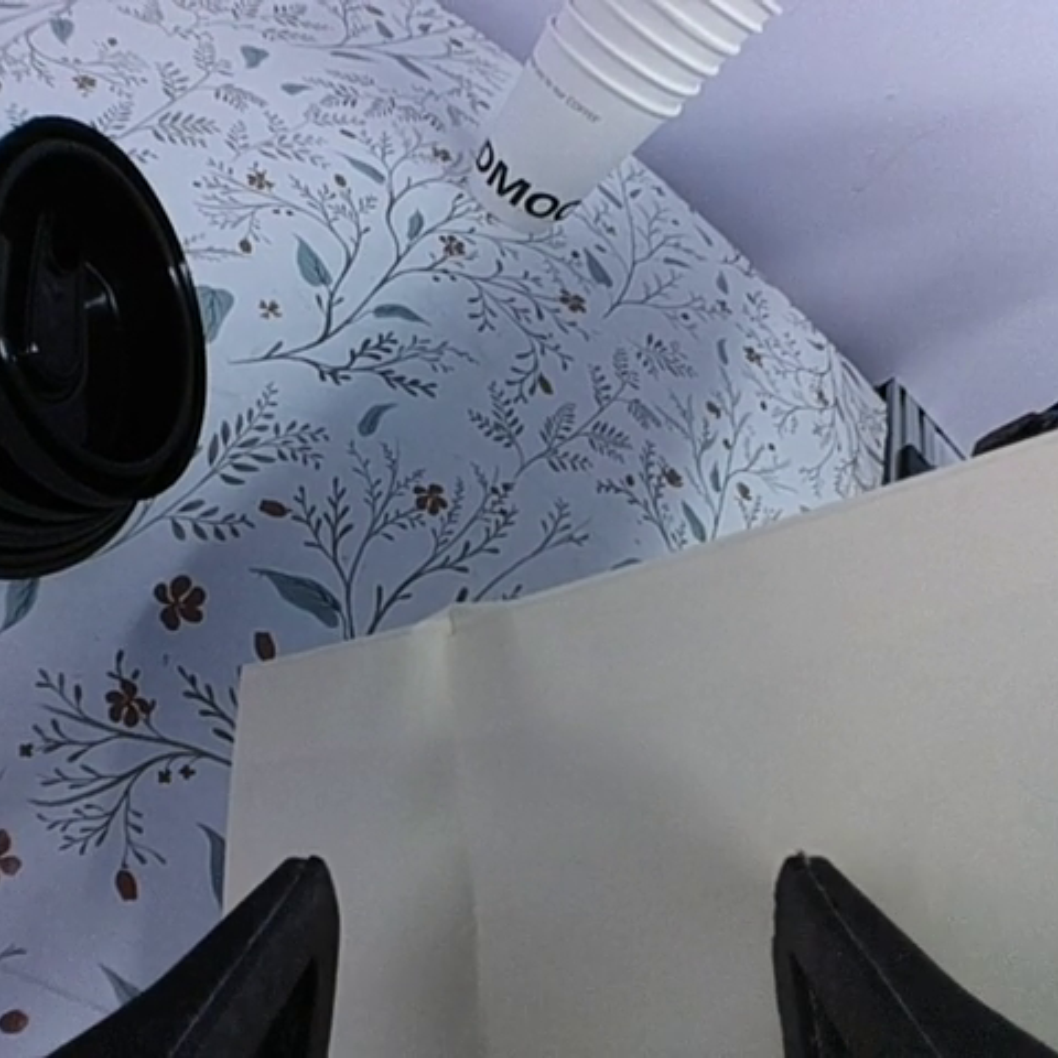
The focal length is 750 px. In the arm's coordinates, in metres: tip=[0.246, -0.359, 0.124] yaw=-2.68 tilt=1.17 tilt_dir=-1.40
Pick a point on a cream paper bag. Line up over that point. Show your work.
Cream paper bag: pixel (948, 743)
Spot straight below the gripper: (305, 933)
Gap right in the picture ≈ 0.044 m
Gap up in the picture ≈ 0.017 m
Picture right, in the arm's axes = (cos(yaw), sin(yaw)) = (cos(-2.68), sin(-2.68)) = (-0.895, -0.445)
Picture up, in the arm's axes = (-sin(yaw), cos(yaw)) = (0.445, -0.895)
Move = gap right × picture right + gap up × picture up = 0.044 × (-0.895, -0.445) + 0.017 × (0.445, -0.895) = (-0.032, -0.035) m
Target = tip + move = (0.246, -0.359) + (-0.032, -0.035) = (0.214, -0.394) m
Distance to move = √((-0.032)² + (-0.035)²) = 0.047 m
Lined up before moving (within 0.02 m)? 0.047 ≥ 0.02, so no
